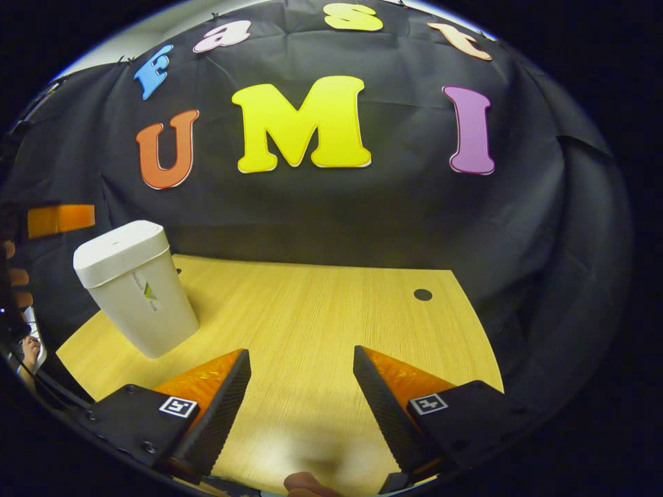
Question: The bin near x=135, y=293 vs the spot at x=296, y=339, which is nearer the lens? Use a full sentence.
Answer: Depth-wise, of the bin near x=135, y=293 and the spot at x=296, y=339, the nearer is the bin near x=135, y=293.

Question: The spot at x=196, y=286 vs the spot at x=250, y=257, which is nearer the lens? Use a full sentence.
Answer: Depth-wise, of the spot at x=196, y=286 and the spot at x=250, y=257, the nearer is the spot at x=196, y=286.

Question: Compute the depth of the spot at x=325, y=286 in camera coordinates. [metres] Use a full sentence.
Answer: Looking through the camera, the spot at x=325, y=286 is about 0.589 metres away.

